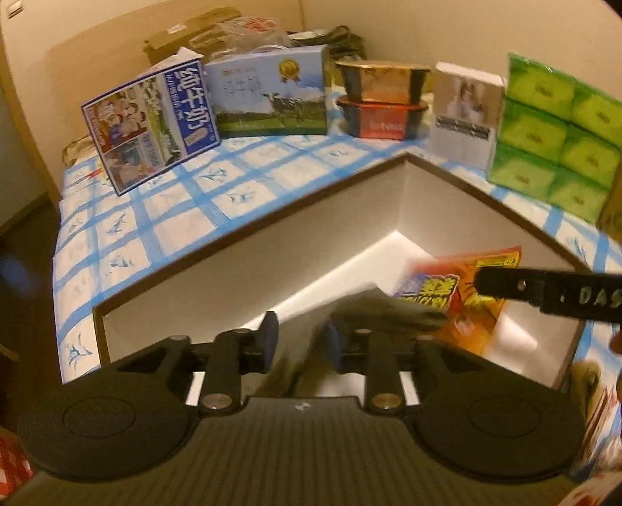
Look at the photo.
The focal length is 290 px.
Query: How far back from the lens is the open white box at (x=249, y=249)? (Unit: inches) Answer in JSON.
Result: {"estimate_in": 9.4}
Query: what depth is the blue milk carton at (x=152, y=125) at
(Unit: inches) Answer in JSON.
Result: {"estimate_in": 20.4}
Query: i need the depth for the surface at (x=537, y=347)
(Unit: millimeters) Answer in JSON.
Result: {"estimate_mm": 224}
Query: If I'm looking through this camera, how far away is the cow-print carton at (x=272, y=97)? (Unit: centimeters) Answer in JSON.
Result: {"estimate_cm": 58.9}
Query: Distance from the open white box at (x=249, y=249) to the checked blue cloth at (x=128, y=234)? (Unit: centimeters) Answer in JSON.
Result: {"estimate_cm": 32.1}
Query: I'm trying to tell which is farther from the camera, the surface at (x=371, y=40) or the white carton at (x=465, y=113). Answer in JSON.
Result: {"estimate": "surface at (x=371, y=40)"}
